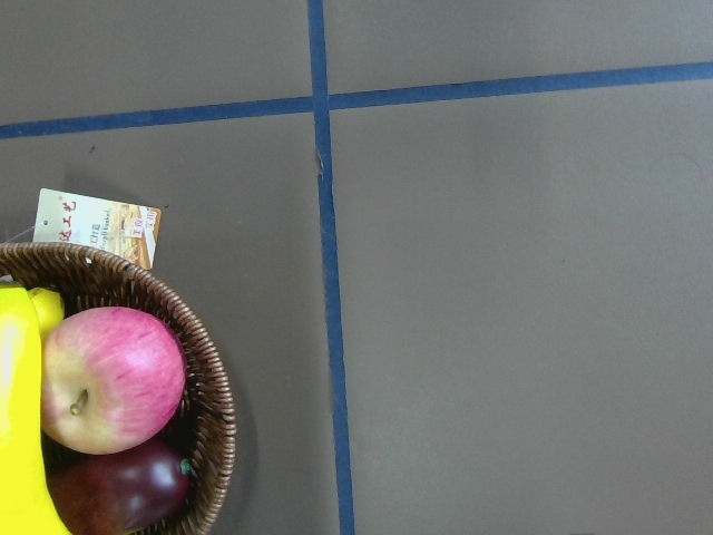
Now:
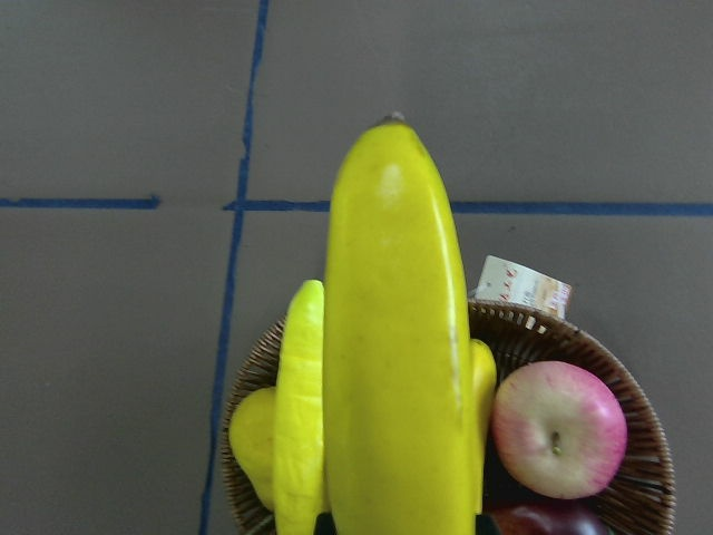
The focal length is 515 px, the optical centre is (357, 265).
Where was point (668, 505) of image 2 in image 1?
[228, 434]
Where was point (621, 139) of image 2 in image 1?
[196, 28]
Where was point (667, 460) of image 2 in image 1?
[225, 390]
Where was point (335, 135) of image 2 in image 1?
out of view
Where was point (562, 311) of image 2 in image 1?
[150, 238]
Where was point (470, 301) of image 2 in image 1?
[15, 246]
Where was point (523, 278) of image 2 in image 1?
[86, 210]
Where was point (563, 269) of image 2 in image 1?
[148, 190]
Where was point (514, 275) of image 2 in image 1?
[73, 209]
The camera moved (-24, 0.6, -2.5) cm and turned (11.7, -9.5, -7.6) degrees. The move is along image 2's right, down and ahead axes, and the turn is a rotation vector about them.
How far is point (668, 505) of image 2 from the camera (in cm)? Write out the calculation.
Same point in image 1: (228, 434)
Lens distortion: small
With the camera's turn undone = (228, 434) rotated by (-11.7, 9.5, 7.6) degrees = (279, 538)
Shift in x = 279 − 668 = -389 px
Pixels from centre = 279 − 357 = -78 px
Depth = (focal length × move right − pixels from centre × move ahead) ÷ shift = (515 × (-24) − (-78) × (-2.5)) ÷ (-389) = (-12360 − 195) ÷ (-389) = -12555 ÷ (-389) = 32.3 cm
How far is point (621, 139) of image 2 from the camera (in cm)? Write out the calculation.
Same point in image 1: (196, 28)
Lens distortion: small
With the camera's turn undone = (196, 28) rotated by (-11.7, 9.5, 7.6) degrees = (316, 140)
Shift in x = 316 − 621 = -305 px
Pixels from centre = 316 − 357 = -41 px
Depth = (focal length × move right − pixels from centre × move ahead) ÷ shift = (515 × (-24) − (-41) × (-2.5)) ÷ (-305) = (-12360 − 102.5) ÷ (-305) = -12462.5 ÷ (-305) = 40.9 cm
